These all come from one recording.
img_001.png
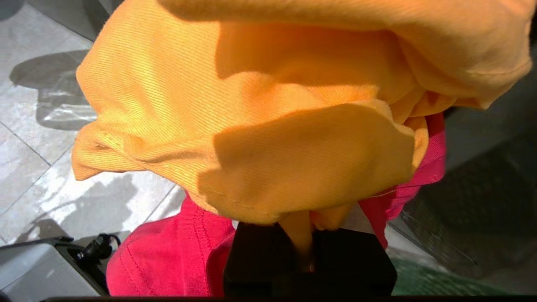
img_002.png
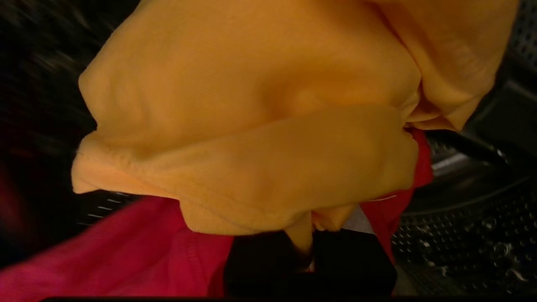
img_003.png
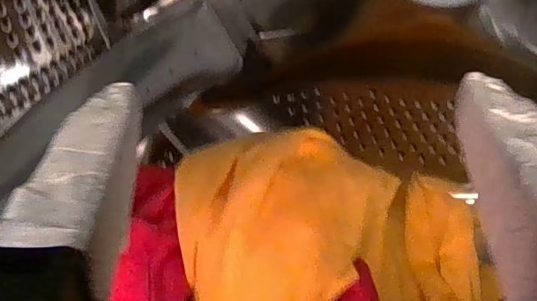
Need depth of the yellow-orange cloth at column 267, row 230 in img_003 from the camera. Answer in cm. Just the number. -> 28.2
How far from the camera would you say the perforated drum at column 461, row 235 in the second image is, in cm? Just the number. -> 37.3
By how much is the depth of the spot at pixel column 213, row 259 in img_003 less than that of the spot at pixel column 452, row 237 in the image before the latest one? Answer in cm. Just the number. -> 10.0
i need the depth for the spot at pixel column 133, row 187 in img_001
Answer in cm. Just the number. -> 71.7
